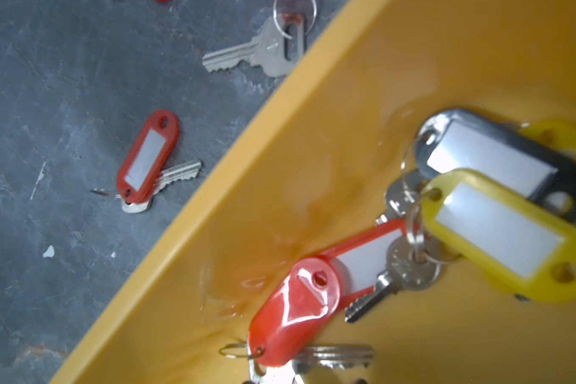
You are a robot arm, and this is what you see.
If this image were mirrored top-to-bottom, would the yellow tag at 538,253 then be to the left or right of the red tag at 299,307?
Right
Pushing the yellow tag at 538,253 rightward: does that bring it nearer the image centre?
No
